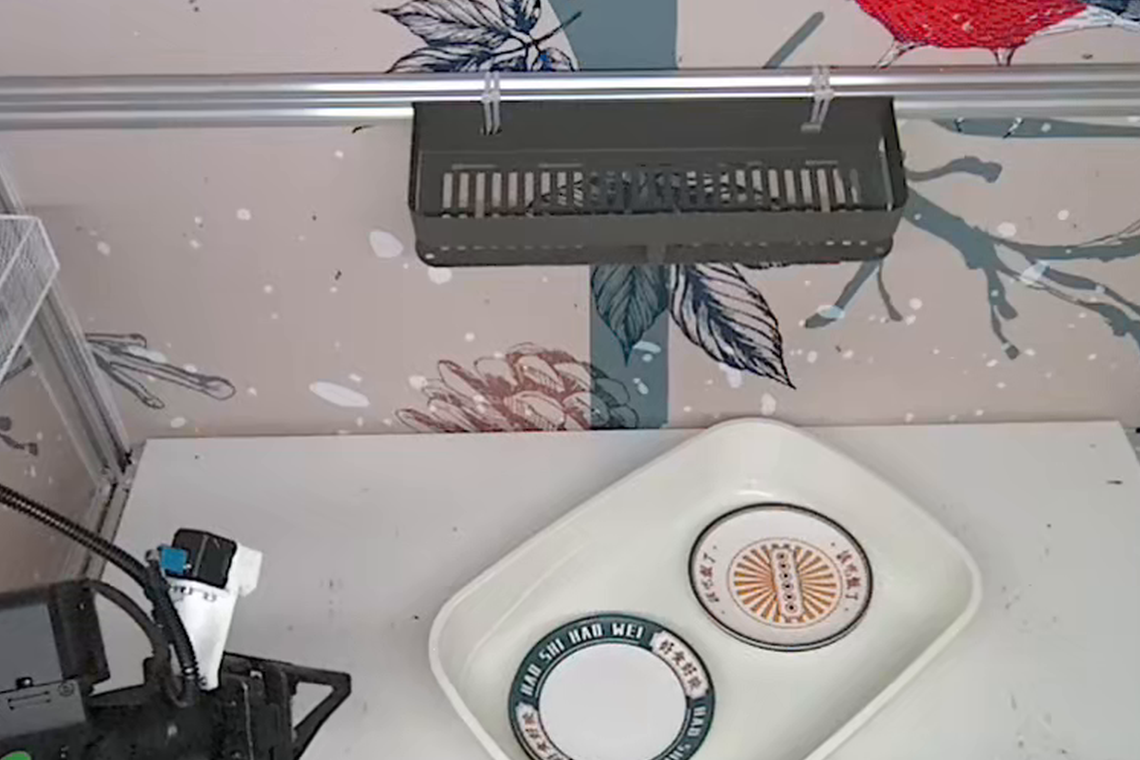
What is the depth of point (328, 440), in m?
1.250
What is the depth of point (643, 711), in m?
0.986
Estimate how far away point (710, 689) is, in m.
0.989
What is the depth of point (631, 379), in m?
1.226
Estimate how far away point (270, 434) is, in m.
1.271
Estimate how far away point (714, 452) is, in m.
1.118
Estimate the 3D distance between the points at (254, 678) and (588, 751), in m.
0.376
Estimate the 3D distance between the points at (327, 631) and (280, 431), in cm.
29.3
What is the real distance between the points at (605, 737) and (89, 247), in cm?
69.0
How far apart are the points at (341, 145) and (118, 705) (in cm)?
59.6
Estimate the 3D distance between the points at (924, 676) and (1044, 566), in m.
0.277
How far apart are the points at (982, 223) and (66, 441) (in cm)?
98.2
